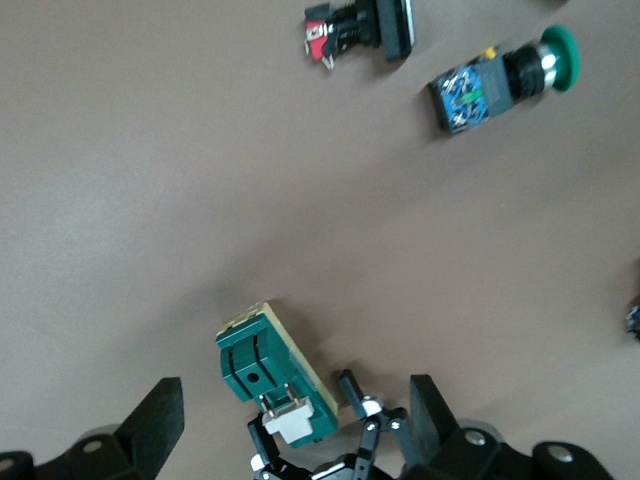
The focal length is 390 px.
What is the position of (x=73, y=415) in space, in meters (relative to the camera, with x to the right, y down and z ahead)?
(-0.226, 0.158, 0.348)

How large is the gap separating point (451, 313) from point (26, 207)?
333 mm

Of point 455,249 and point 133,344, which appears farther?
point 133,344

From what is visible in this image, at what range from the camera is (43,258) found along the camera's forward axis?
11.65 inches

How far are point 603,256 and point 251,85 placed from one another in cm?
28.6

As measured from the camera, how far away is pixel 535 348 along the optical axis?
31.8 cm

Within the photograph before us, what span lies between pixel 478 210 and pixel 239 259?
0.592ft

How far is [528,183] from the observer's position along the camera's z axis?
10.73 inches

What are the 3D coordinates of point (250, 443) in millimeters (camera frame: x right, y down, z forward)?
(-67, 188, 357)

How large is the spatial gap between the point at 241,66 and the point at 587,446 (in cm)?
43.7

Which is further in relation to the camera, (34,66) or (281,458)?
(281,458)

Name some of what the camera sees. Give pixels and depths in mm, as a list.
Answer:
- switch (261, 372): 274 mm

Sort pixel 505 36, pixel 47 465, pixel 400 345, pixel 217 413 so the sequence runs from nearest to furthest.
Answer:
pixel 47 465 < pixel 505 36 < pixel 400 345 < pixel 217 413

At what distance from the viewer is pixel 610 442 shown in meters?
0.352

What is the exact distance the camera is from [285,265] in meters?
0.296

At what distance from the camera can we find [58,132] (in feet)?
0.867

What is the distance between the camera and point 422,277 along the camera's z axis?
298mm

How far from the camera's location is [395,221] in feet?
0.929
